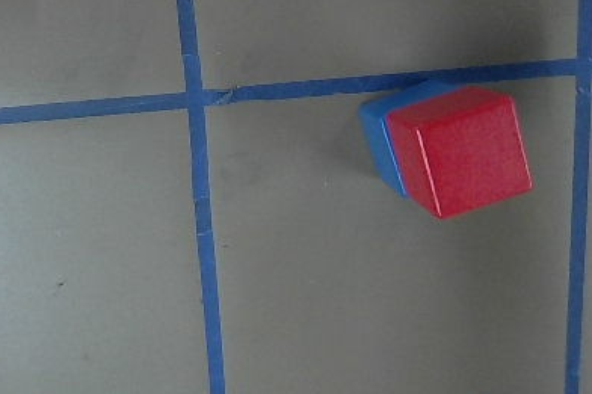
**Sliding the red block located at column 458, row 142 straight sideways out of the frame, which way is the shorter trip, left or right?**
Right

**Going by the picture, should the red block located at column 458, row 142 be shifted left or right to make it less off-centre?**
Left

